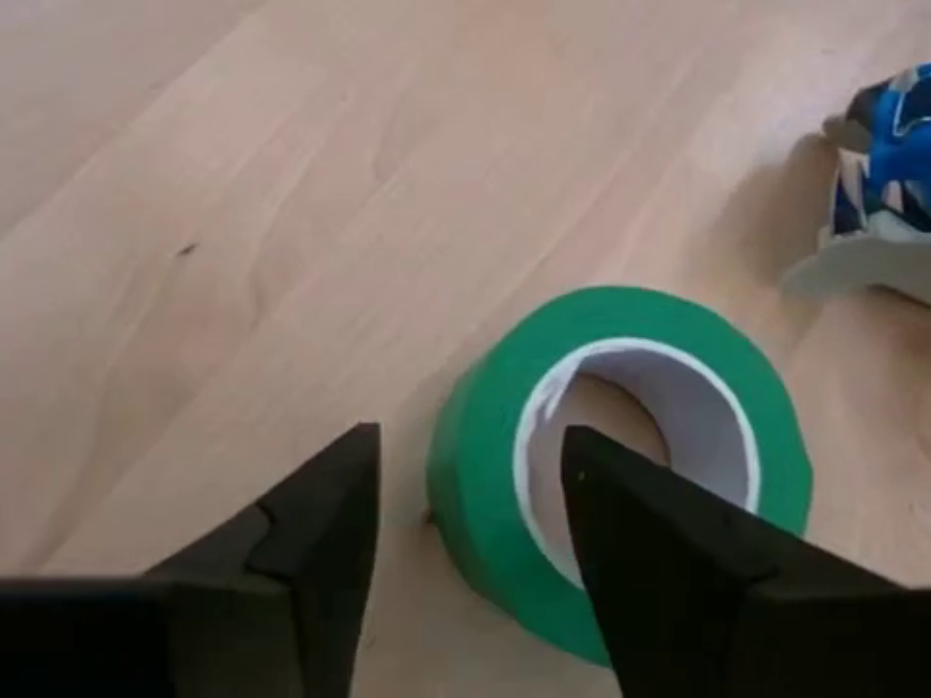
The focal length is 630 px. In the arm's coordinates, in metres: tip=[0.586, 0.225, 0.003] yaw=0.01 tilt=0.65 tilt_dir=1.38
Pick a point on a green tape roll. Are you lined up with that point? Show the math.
Green tape roll: at (485, 481)
Going straight down, the gripper lands at: (481, 455)
Offset right in the picture ≈ -0.003 m
Offset up in the picture ≈ -0.006 m
Picture right, in the arm's axes = (cos(yaw), sin(yaw)) = (cos(0.01), sin(0.01)) = (1.000, 0.010)
Picture up, in the arm's axes = (-sin(yaw), cos(yaw)) = (-0.010, 1.000)
Move = offset right * picture right + offset up * picture up = -0.003 * (1.000, 0.010) + (-0.006) * (-0.010, 1.000) = (-0.003, -0.006) m
New position = tip + move = (0.586, 0.225) + (-0.003, -0.006) = (0.583, 0.219) m
Length of the move = sqrt((-0.003)^2 + (-0.006)^2) = 0.007 m
Lined up (within 0.02 m)? 0.007 < 0.02, so yes
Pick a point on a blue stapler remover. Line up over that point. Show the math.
Blue stapler remover: at (918, 185)
Going straight down, the gripper lands at: (481, 455)
Offset right in the picture ≈ 0.082 m
Offset up in the picture ≈ 0.050 m
Picture right, in the arm's axes = (cos(yaw), sin(yaw)) = (cos(0.01), sin(0.01)) = (1.000, 0.010)
Picture up, in the arm's axes = (-sin(yaw), cos(yaw)) = (-0.010, 1.000)
Move = offset right * picture right + offset up * picture up = 0.082 * (1.000, 0.010) + 0.050 * (-0.010, 1.000) = (0.082, 0.051) m
New position = tip + move = (0.586, 0.225) + (0.082, 0.051) = (0.668, 0.276) m
Length of the move = sqrt(0.082^2 + 0.051^2) = 0.097 m
Lined up to begin with (within 0.02 m)? 0.097 >= 0.02, so no
